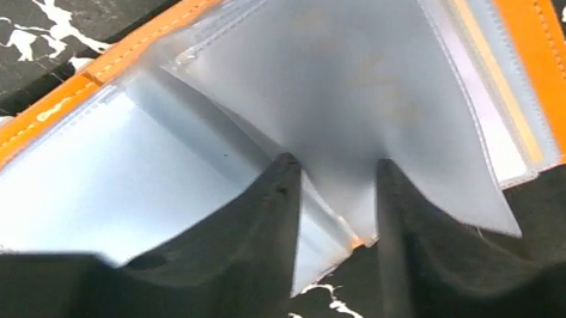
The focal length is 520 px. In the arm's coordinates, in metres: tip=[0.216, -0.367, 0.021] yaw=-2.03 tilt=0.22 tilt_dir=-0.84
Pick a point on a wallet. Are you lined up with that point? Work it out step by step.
Wallet: at (365, 48)
Spot straight below the gripper: (335, 168)
Offset right in the picture ≈ 0.008 m
Offset up in the picture ≈ 0.041 m
Picture right, in the arm's axes = (cos(yaw), sin(yaw)) = (cos(-2.03), sin(-2.03)) = (-0.443, -0.896)
Picture up, in the arm's axes = (-sin(yaw), cos(yaw)) = (0.896, -0.443)
Move = offset right * picture right + offset up * picture up = 0.008 * (-0.443, -0.896) + 0.041 * (0.896, -0.443) = (0.033, -0.025) m
Target = tip + move = (0.216, -0.367) + (0.033, -0.025) = (0.249, -0.392) m
Length of the move = sqrt(0.033^2 + (-0.025)^2) = 0.041 m
Lined up (within 0.02 m)? 0.041 >= 0.02, so no
